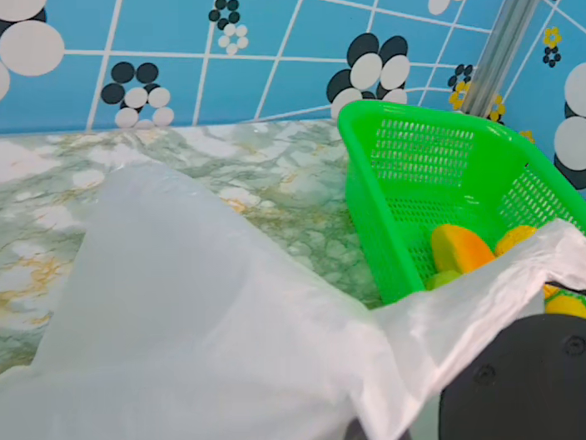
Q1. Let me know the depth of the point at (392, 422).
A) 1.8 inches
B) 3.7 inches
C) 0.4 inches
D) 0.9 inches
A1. B

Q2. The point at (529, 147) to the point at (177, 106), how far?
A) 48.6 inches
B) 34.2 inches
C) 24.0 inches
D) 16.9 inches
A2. D

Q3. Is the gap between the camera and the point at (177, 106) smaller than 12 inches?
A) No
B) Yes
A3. A

